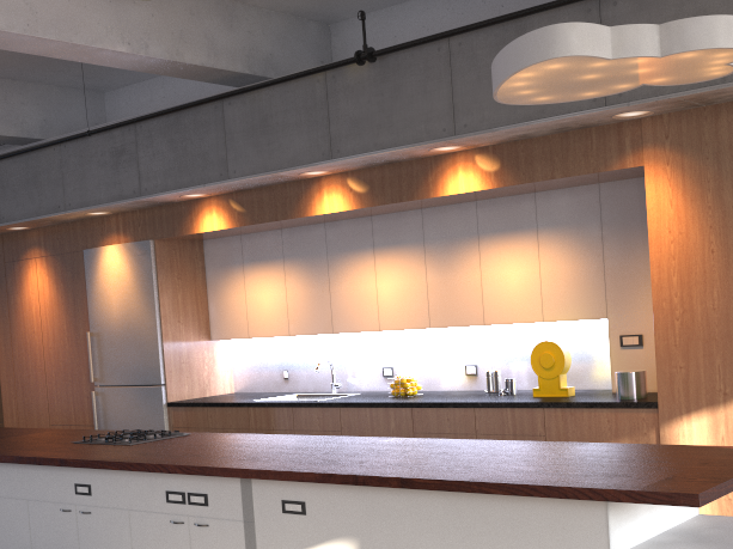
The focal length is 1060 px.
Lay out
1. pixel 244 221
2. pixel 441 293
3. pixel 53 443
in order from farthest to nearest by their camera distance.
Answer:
pixel 244 221 → pixel 441 293 → pixel 53 443

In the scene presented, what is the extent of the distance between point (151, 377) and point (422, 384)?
95.7 inches

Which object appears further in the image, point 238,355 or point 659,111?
point 238,355

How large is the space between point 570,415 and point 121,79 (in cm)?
549

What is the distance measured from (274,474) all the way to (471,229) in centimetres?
312

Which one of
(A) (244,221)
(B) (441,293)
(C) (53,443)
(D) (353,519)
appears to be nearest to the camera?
(D) (353,519)

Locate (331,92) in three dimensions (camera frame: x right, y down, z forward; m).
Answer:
(-0.23, -1.20, 7.14)

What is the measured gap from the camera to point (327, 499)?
16.6 ft

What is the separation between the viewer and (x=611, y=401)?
21.2 ft

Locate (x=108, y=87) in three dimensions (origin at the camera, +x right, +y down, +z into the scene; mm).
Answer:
(-2432, -1745, 10162)

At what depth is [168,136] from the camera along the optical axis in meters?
8.19

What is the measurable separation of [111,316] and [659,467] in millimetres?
6094

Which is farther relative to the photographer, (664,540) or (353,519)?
(353,519)

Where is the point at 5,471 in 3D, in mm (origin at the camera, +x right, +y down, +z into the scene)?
(-2356, 1286, 6848)

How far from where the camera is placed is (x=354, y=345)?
8.72 metres

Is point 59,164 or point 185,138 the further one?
point 59,164

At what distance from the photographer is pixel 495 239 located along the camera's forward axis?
7566 millimetres

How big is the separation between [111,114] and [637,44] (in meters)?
6.93

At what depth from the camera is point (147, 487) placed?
5.93 m

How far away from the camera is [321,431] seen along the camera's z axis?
7936 mm

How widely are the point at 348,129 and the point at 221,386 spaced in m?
3.37

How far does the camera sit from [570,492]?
4090 millimetres

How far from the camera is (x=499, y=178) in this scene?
22.6ft
